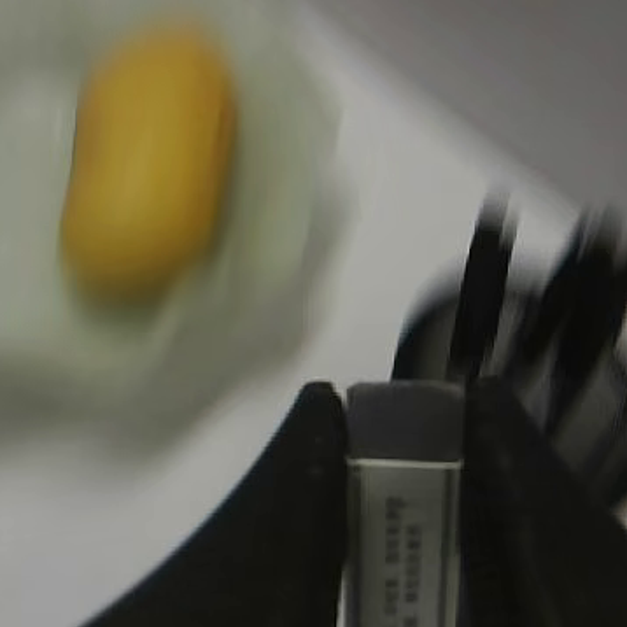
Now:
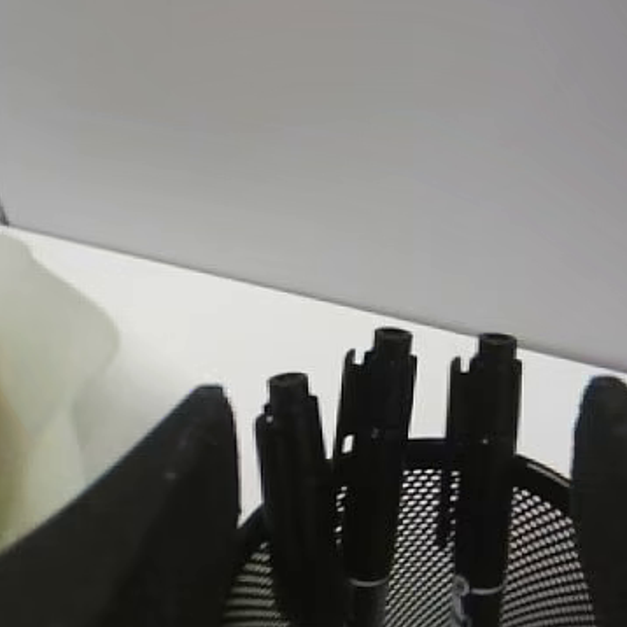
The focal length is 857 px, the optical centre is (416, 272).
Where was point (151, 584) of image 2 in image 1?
on the gripper
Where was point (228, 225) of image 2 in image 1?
[401, 136]
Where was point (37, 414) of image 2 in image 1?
[255, 230]
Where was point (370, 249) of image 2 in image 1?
[498, 187]
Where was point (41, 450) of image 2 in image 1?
[254, 255]
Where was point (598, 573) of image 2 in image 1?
on the gripper
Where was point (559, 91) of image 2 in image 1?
out of view
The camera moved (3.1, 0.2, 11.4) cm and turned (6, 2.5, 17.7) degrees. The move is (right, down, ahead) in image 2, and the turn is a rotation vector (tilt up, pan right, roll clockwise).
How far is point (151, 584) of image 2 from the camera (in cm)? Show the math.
In image 1: it moves with the camera, so can't triangulate
Estimated depth ~ 8.6 cm
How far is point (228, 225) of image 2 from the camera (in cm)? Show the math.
In image 1: (401, 136)
Lens distortion: small
Without the rotation = (401, 136) rotated by (-6, -2.5, -17.7) degrees = (338, 242)
Shift in x = 338 - 228 = 110 px
Pixels from centre = 338 - 416 = -78 px
Depth = (focal length * move right - pixels from centre * move ahead) / shift = (857 * 3.1 - (-78) * 11.4) / 110 = (2656.7 - (-889.2)) / 110 = 3545.9 / 110 = 32.2 cm
